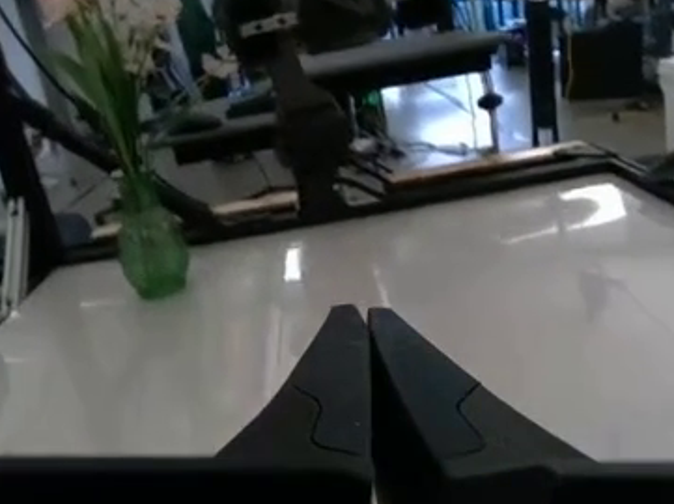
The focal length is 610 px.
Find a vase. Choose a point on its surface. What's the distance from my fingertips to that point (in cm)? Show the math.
Where the fingertips would meet: at (366, 331), depth ~ 10.9 cm
Vase: at (155, 254), depth ~ 62.4 cm
Forward = object depth - fingertip depth = 62.4 - 10.9 = 51.5 cm
Right of the fingertips ~ -16.7 cm
Down from the fingertips ~ 0.9 cm
Distance = sqrt(forward**2 + right**2 + down**2) = sqrt(51.5**2 + (-16.7)**2 + 0.9**2) = 54.1 cm
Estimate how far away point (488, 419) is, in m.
0.066
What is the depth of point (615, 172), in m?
0.737
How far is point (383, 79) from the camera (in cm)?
121.3
